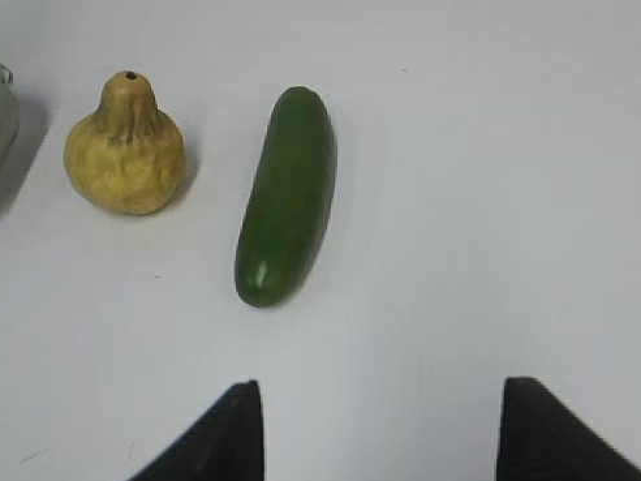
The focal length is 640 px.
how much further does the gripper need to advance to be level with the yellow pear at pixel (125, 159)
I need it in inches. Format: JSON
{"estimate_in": 11.5}
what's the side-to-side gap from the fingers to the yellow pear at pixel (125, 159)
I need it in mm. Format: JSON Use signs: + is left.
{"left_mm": 149}
